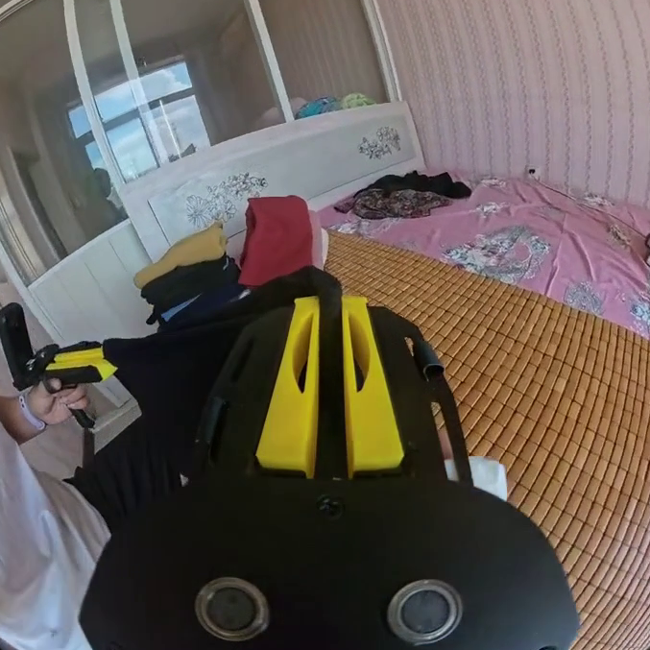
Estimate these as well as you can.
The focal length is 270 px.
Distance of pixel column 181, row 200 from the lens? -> Roughly 1035 mm.
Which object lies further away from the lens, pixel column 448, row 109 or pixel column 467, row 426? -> Looks like pixel column 448, row 109.
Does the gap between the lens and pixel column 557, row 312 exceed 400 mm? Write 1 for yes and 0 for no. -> 1
